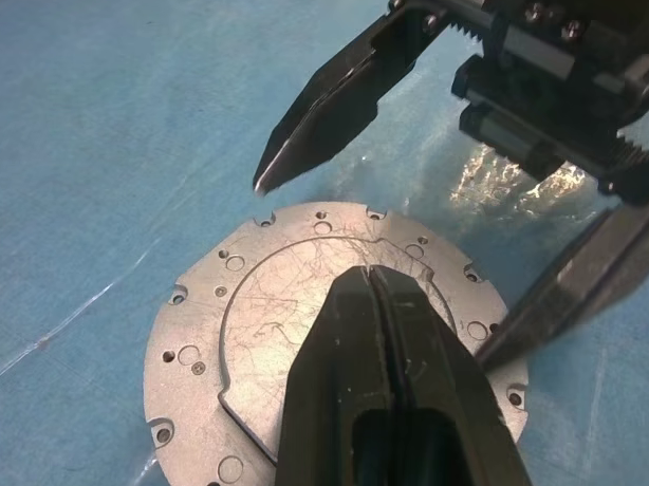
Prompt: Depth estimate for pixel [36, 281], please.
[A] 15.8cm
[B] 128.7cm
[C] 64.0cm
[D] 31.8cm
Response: [A] 15.8cm

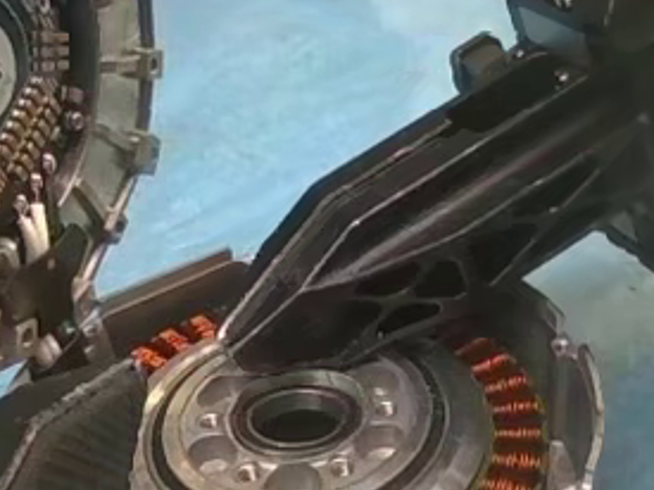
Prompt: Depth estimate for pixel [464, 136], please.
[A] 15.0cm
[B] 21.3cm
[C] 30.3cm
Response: [A] 15.0cm

